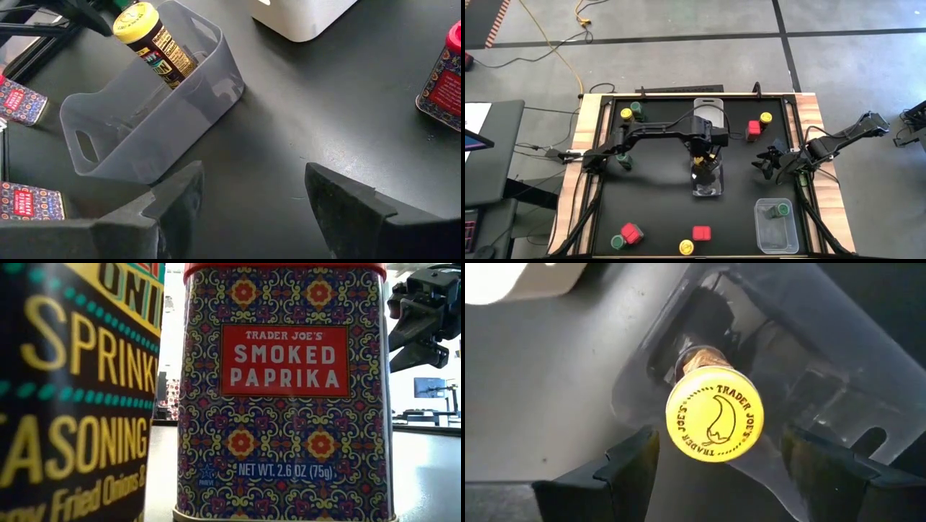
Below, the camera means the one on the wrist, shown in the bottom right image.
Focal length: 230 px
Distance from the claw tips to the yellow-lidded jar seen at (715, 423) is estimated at 0.007 m.
